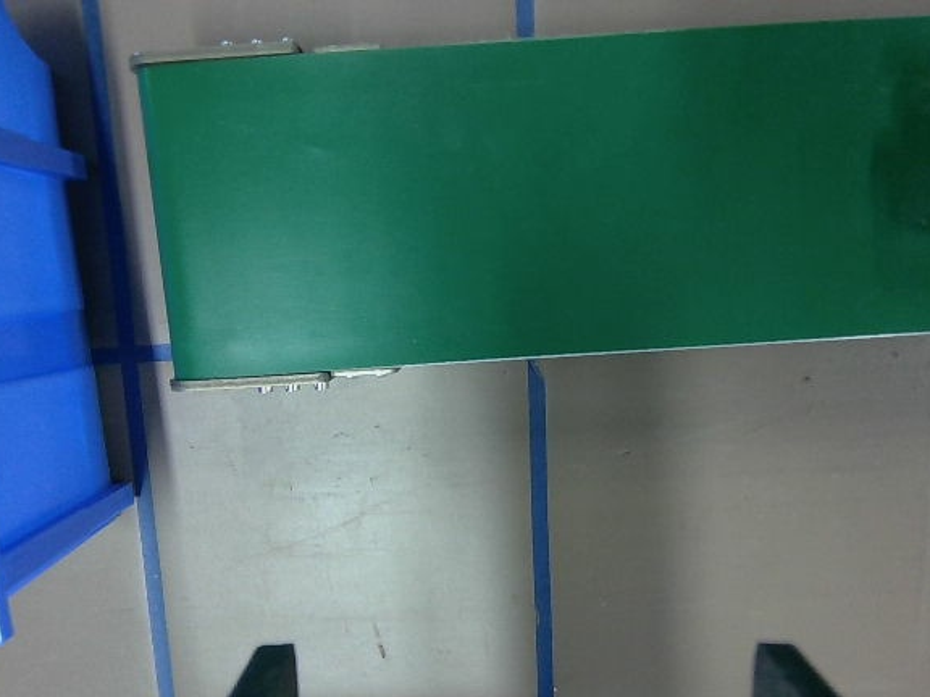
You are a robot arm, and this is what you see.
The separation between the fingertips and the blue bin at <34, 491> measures 31 centimetres.
